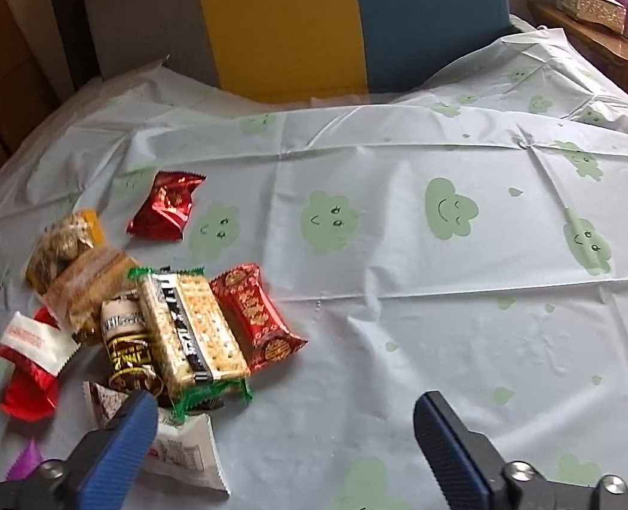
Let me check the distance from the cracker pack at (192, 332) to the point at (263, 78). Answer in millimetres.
818 mm.
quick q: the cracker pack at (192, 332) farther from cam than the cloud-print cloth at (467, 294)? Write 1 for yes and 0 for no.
0
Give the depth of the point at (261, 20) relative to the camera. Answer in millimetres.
747 mm.
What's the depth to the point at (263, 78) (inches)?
33.3 in.
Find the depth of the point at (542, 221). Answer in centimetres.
25.7 cm.
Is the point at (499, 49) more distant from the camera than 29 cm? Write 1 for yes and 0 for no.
1
